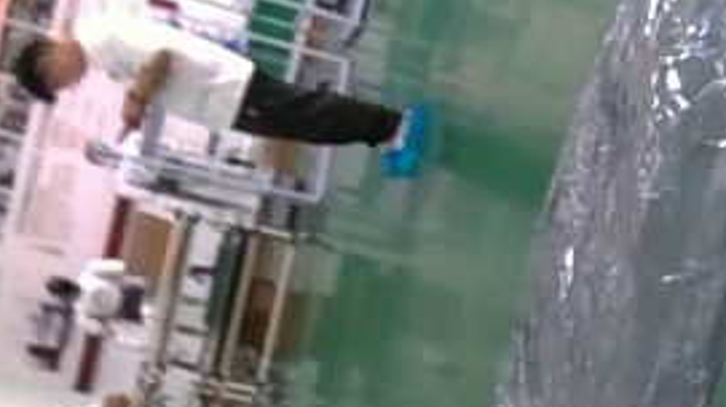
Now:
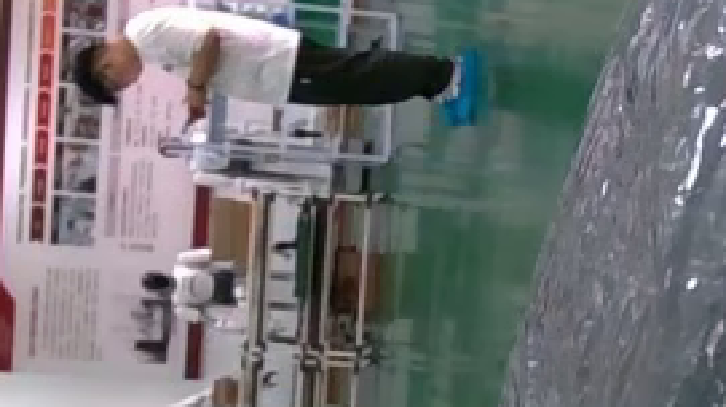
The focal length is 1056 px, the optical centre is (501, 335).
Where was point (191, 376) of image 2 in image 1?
[81, 388]
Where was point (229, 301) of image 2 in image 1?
[134, 317]
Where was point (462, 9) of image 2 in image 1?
[414, 65]
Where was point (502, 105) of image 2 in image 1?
[443, 163]
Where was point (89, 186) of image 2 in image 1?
[6, 180]
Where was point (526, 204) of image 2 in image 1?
[449, 263]
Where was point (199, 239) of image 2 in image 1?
[112, 251]
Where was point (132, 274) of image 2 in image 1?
[36, 276]
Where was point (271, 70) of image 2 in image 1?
[219, 96]
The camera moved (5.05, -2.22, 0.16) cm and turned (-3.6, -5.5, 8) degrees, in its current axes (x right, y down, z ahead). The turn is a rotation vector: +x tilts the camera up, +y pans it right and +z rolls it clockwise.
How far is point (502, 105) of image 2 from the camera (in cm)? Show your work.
Same point in image 1: (443, 163)
Lens distortion: small
With the camera's turn undone = (443, 163) rotated by (3.6, 5.5, -8) degrees = (516, 97)
Shift in x = 516 − 502 = 14 px
Pixels from centre = 516 − 501 = 15 px
Depth = (focal length × move right − pixels from centre × move ahead) ÷ shift = (1056 × 5.05 − 15 × 0.16) ÷ 14 = (5332.8 − 2.4) ÷ 14 = 5330.4 ÷ 14 = 380.7 cm
